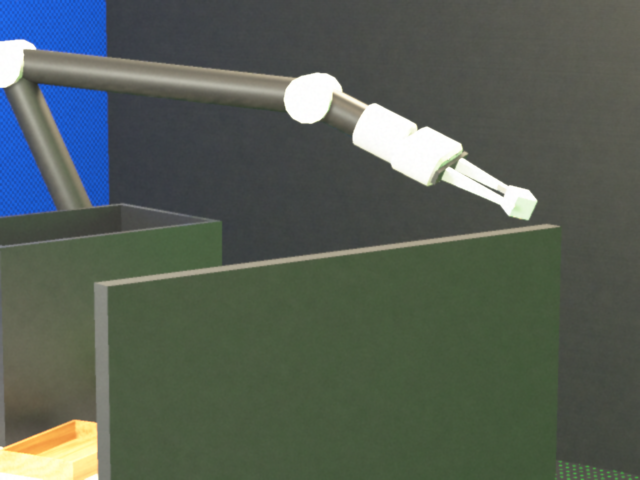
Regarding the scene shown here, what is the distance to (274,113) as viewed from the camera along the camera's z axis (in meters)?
5.668

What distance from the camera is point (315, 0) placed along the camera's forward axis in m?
5.516

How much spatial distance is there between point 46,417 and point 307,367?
488 mm

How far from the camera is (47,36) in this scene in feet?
19.132

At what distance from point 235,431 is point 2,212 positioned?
4337 mm

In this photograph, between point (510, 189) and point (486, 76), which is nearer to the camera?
point (510, 189)

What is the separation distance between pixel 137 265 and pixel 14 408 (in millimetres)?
216

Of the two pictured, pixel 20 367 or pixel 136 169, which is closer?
pixel 20 367

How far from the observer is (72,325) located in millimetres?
1955

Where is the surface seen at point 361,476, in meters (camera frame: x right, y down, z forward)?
(0.038, 0.216, 1.619)

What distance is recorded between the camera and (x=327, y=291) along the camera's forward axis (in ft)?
5.137

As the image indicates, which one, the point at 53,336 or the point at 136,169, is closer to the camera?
the point at 53,336

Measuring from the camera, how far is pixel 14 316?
1.903 metres

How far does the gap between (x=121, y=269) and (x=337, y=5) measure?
357.2 cm

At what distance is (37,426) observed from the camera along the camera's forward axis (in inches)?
76.37

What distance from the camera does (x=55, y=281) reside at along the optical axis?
1.933 m

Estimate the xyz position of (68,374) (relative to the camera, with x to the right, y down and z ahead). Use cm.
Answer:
(-27.8, 14.9, 195.9)
